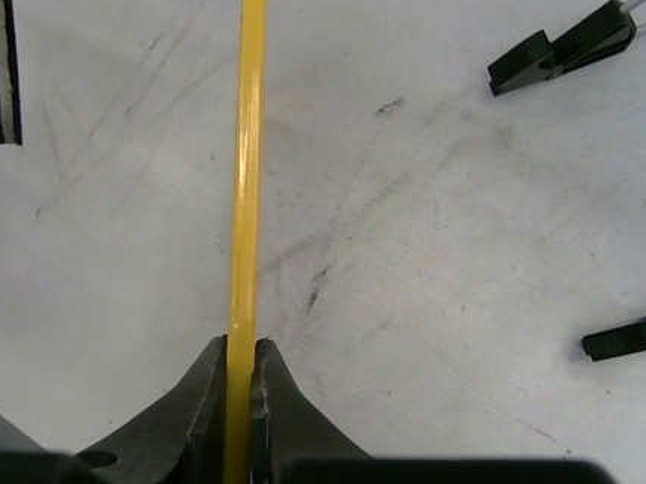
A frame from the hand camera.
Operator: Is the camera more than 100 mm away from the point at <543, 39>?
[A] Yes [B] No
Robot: [A] Yes
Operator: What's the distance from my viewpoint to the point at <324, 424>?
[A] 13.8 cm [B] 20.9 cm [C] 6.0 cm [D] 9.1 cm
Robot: [D] 9.1 cm
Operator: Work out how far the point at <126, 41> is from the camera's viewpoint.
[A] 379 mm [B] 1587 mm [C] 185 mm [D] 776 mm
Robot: [A] 379 mm
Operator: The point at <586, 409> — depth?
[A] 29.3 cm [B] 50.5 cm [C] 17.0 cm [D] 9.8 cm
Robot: [A] 29.3 cm
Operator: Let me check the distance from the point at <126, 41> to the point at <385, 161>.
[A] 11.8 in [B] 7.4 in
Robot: [B] 7.4 in
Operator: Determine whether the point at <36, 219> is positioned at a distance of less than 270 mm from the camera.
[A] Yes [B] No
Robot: [B] No
